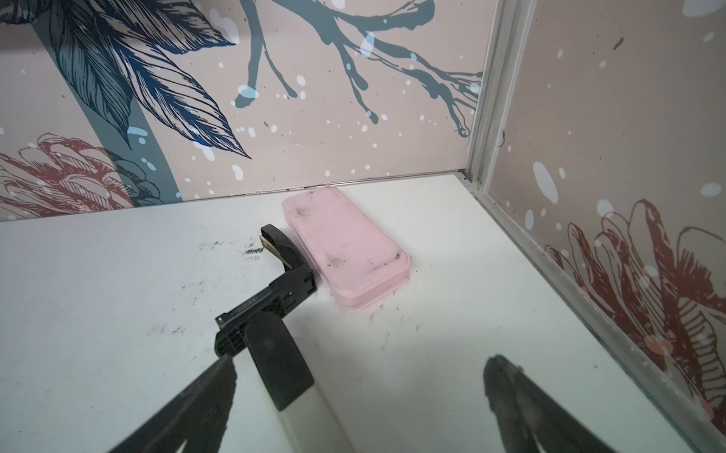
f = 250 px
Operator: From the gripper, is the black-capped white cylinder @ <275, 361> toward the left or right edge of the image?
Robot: left
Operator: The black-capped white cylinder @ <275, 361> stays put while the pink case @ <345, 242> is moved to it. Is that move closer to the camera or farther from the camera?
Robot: closer
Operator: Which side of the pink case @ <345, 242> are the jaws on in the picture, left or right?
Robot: right
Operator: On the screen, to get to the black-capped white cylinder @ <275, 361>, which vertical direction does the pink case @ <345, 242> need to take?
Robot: down
